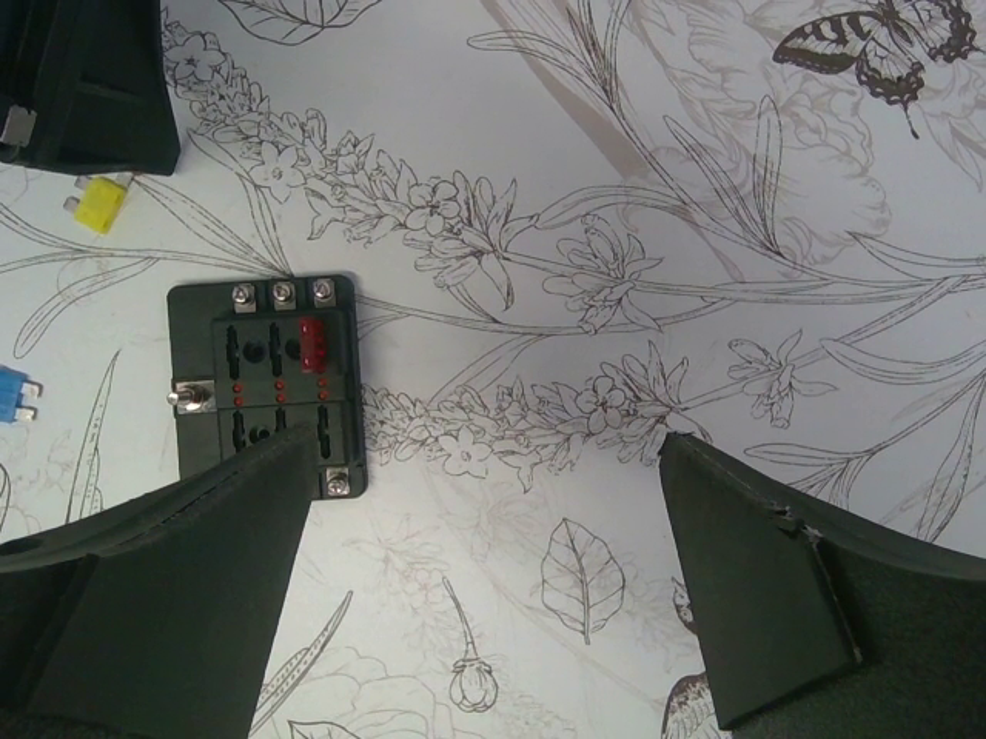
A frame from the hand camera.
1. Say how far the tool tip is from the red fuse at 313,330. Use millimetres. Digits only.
88
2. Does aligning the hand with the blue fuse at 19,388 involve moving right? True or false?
False.
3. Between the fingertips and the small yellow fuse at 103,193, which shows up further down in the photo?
The fingertips.
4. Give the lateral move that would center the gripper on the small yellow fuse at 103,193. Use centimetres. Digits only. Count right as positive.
-14.6
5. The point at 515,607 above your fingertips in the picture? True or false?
False.
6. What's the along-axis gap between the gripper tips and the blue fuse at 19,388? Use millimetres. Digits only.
61
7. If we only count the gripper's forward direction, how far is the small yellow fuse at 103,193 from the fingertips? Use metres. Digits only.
0.118
